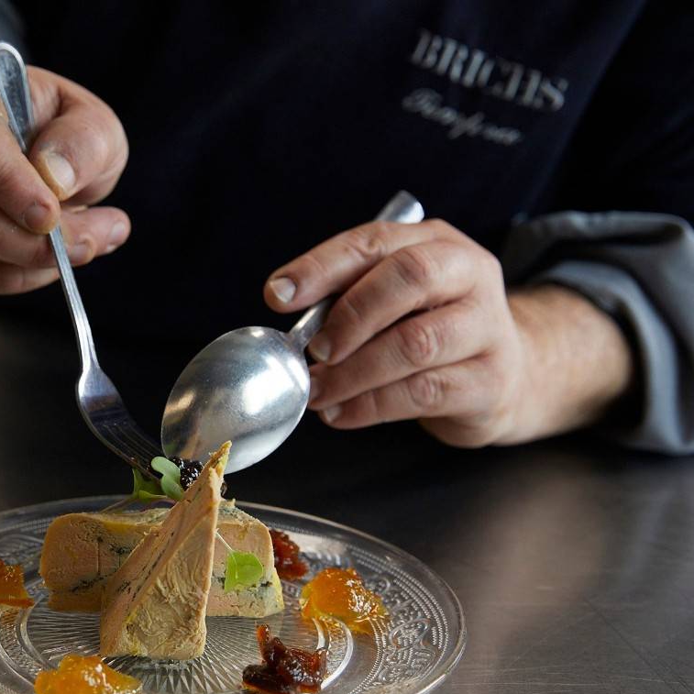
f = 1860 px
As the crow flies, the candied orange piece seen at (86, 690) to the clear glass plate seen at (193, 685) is 2 inches.
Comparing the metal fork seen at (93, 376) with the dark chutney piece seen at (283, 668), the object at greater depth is the metal fork.
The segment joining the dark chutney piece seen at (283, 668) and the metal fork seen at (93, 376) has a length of 7 inches.
